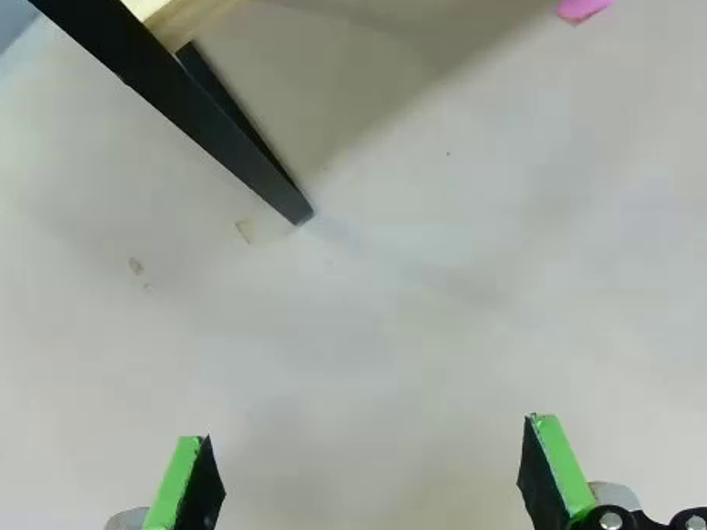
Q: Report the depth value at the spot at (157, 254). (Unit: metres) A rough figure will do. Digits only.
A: 0.26
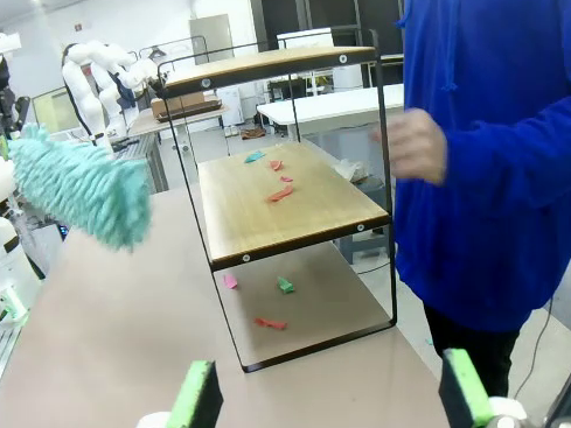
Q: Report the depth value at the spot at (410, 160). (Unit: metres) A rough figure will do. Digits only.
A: 0.44
